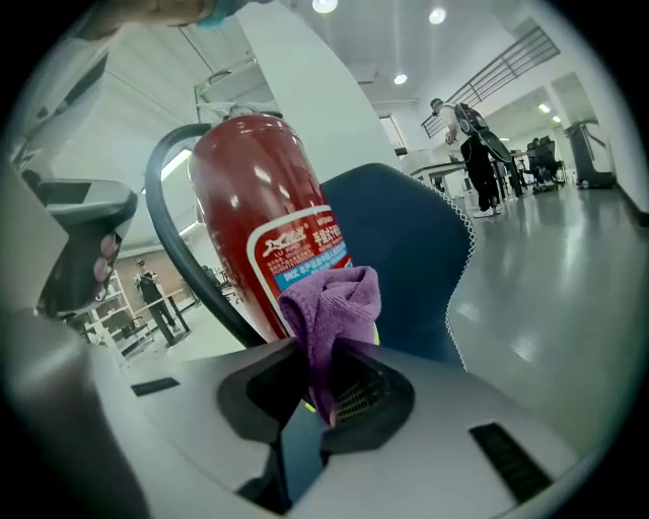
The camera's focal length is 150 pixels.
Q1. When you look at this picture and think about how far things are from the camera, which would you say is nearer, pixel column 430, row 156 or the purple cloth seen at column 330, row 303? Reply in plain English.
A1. Of the purple cloth seen at column 330, row 303 and pixel column 430, row 156, the one nearer the lens is the purple cloth seen at column 330, row 303.

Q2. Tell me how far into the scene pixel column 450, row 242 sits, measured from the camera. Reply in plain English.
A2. The range from the camera to pixel column 450, row 242 is 207 mm.

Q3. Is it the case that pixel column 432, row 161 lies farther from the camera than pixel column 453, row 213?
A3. yes

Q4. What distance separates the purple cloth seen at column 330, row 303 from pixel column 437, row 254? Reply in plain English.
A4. Measured in 3D, the distance from the purple cloth seen at column 330, row 303 to pixel column 437, row 254 is 241 mm.

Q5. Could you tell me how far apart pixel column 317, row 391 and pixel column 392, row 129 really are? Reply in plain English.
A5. The estimated distance from pixel column 392, row 129 to pixel column 317, row 391 is 7054 mm.

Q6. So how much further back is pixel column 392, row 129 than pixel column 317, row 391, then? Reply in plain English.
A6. The distance from the camera to pixel column 392, row 129 minus the distance to pixel column 317, row 391 comes out to 4202 mm.

